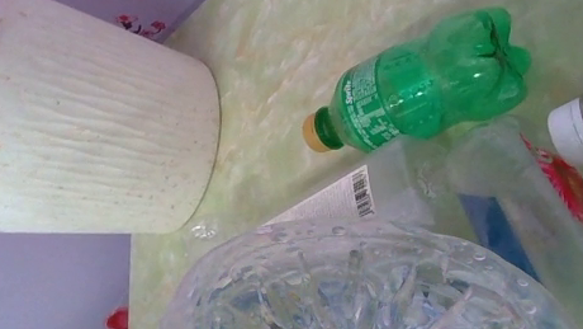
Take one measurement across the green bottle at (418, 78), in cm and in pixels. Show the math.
Real size ≈ 5.5 cm
Edges: (408, 42), (435, 133)
Size in the image = √((435 − 408)² + (133 − 42)²) = 95 px
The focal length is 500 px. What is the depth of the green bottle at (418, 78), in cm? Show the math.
Depth = focal length × real size ÷ size in the image = 500 × 5.5 ÷ 95 = 28.9 cm
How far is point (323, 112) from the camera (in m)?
0.353
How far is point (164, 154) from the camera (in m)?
0.483
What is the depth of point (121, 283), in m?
0.739
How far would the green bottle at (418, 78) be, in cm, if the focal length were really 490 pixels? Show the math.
Depth = focal length × real size ÷ size in the image = 490 × 5.5 ÷ 95 = 28.4 cm
